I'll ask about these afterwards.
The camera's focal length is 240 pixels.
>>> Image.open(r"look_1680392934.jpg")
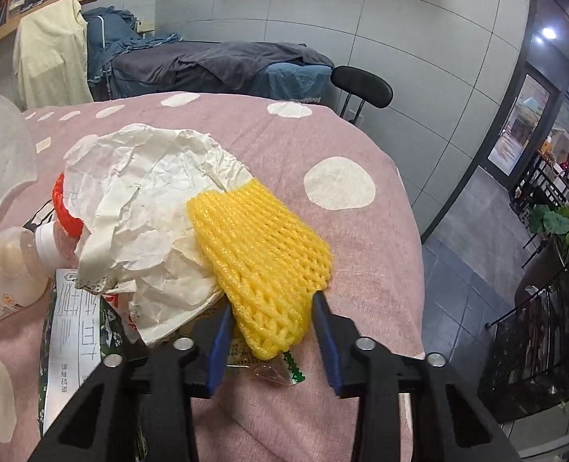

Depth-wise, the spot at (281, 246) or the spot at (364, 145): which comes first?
The spot at (281, 246).

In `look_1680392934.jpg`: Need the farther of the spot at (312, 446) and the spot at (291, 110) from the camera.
The spot at (291, 110).

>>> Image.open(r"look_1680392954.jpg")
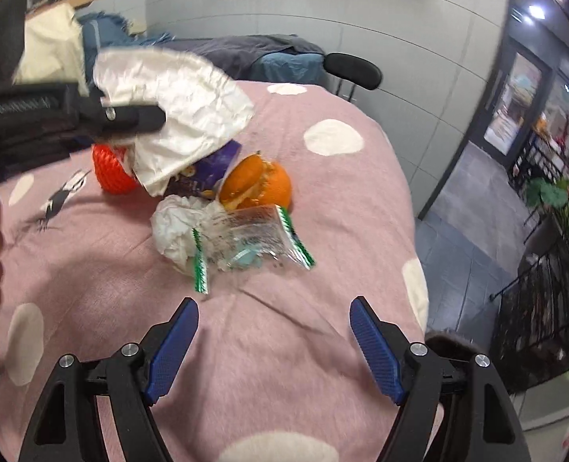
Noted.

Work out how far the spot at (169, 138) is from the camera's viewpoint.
13.2 centimeters.

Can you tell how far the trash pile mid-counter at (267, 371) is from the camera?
11.0 centimeters.

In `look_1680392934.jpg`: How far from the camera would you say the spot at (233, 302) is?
10.4 centimeters.

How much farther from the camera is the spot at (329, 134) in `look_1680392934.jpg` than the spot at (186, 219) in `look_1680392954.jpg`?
11.0 centimeters.

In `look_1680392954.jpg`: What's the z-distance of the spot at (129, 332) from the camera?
11.7 centimeters.

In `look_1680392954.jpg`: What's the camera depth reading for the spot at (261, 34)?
116.7 centimeters.

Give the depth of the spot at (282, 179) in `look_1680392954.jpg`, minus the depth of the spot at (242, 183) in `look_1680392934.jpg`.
5.1 centimeters.

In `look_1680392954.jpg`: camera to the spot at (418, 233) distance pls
121.8 centimeters.

